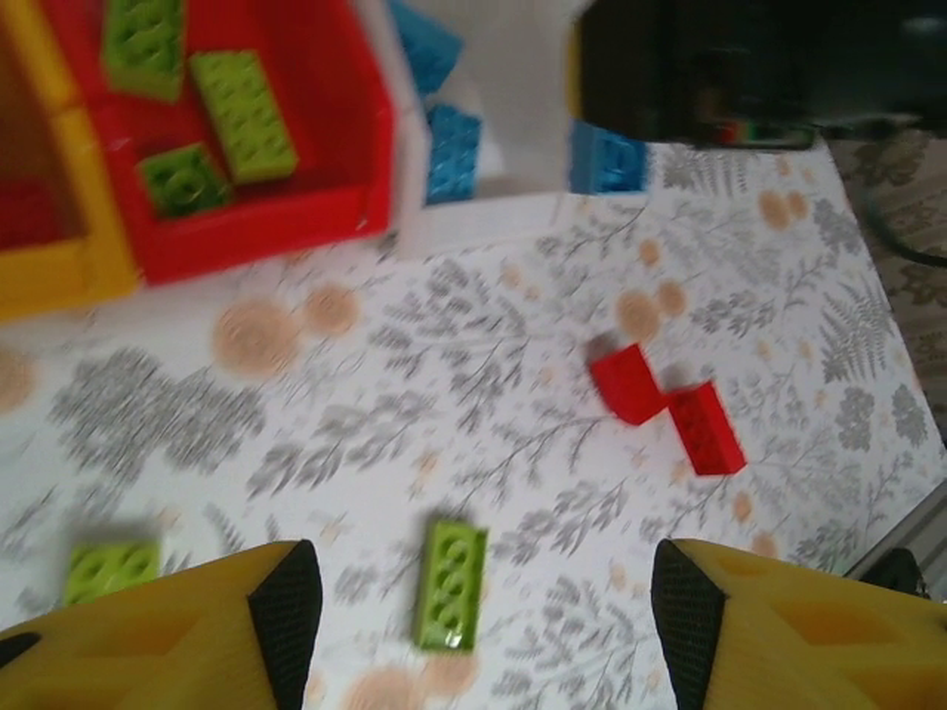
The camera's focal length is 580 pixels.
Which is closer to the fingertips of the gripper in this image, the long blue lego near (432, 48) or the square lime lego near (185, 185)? square lime lego
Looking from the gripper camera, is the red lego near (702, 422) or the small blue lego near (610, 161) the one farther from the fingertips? red lego
